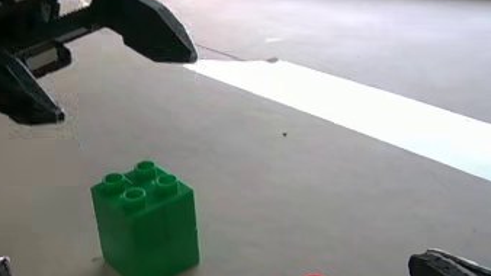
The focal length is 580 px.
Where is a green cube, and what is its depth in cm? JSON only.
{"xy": [144, 208], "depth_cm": 22.8}
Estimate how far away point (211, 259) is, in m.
0.251
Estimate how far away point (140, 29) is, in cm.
29.2
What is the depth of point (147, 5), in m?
0.284
